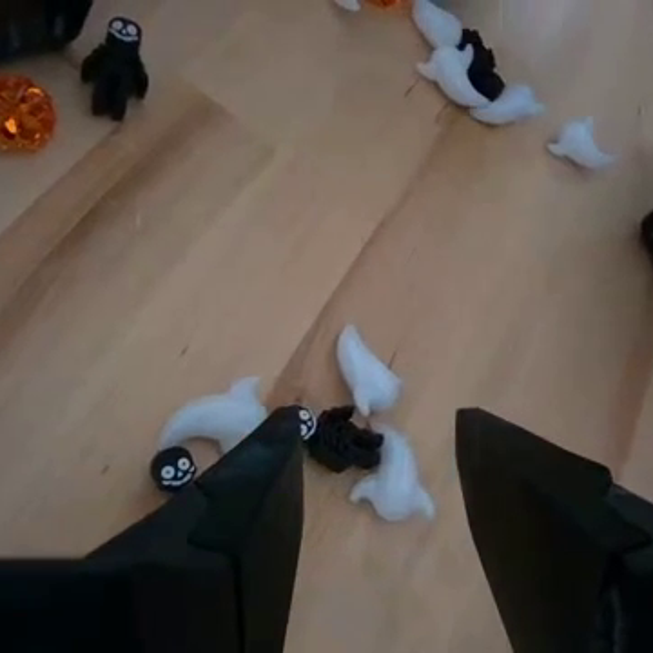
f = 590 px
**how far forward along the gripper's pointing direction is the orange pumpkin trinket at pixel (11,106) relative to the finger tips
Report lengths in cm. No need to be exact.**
That'd be 9 centimeters.

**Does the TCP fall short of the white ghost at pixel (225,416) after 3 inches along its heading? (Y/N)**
N.

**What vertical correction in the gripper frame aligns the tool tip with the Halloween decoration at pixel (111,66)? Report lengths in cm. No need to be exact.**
The up/down offset of the Halloween decoration at pixel (111,66) from the tool axis, in the gripper frame, is 7 centimeters up.

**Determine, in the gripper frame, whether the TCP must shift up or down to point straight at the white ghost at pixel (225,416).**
For pointing at the white ghost at pixel (225,416), the required vertical shift in the tool frame is down.

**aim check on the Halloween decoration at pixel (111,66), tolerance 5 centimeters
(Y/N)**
N.

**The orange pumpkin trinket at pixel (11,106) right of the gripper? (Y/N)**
N.

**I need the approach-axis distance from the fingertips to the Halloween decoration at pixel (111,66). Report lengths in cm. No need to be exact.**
Roughly 11 centimeters ahead of the tips.

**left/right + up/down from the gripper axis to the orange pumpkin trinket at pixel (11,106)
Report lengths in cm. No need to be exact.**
The gripper should go 11 centimeters left and 6 centimeters up.

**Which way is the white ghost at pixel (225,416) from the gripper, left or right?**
For the white ghost at pixel (225,416), it's left.

